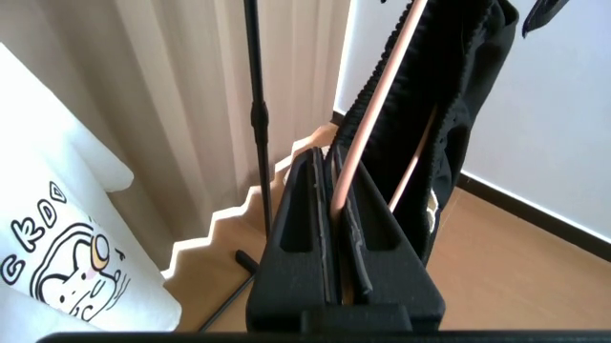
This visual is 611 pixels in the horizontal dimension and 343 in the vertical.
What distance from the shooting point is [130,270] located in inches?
21.86

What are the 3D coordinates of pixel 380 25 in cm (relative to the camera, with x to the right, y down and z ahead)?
(27.8, -53.0, 111.3)

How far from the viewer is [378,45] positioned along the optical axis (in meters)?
1.173

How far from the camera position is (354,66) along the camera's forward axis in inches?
50.37

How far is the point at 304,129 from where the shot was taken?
1.310 m

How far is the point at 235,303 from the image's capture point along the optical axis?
1.063 meters

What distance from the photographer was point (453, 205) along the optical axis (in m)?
1.586

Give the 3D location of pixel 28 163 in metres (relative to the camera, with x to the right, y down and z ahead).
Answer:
(-0.319, -0.010, 0.358)

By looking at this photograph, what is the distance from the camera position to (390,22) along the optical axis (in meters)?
1.108

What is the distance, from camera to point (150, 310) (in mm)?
632

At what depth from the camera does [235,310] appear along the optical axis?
1.047m

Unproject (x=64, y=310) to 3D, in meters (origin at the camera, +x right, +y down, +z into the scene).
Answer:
(-0.317, 0.184, 0.409)
